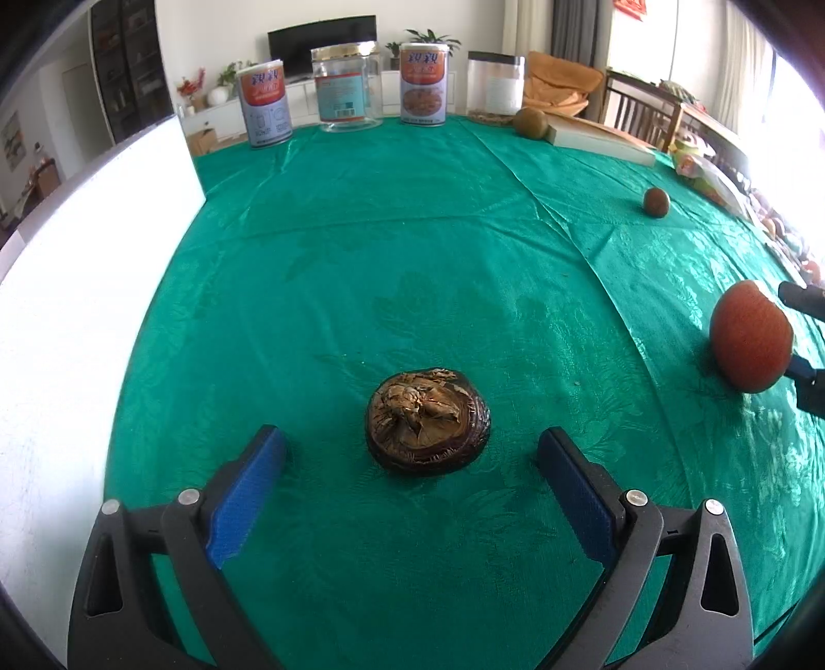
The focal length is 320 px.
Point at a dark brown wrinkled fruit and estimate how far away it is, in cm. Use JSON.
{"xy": [428, 421], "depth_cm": 9.3}
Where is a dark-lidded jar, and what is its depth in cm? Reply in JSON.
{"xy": [496, 83], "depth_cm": 31.7}
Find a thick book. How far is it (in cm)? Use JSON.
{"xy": [601, 140], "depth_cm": 31.8}
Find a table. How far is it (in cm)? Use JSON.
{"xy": [413, 258], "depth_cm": 17.7}
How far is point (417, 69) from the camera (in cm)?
28.7
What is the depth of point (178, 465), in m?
0.103
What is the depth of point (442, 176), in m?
0.245
